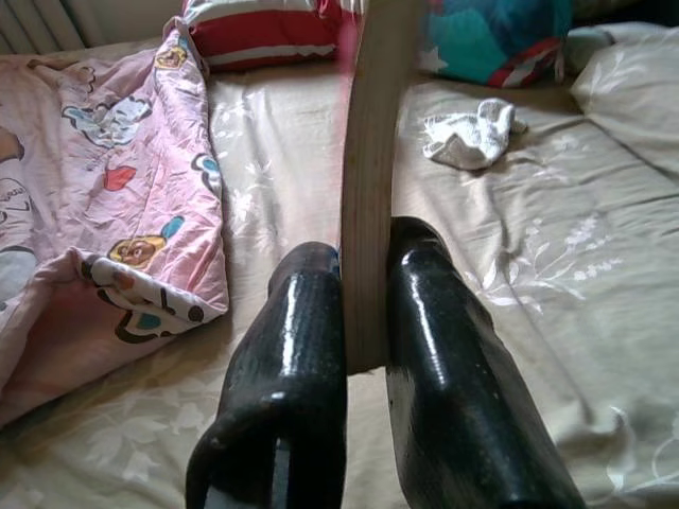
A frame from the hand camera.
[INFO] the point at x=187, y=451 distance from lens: 385 mm
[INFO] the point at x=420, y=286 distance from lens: 67 mm
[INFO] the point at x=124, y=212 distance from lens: 634 mm
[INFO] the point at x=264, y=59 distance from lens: 973 mm
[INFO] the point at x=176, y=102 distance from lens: 805 mm
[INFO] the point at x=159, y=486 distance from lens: 365 mm
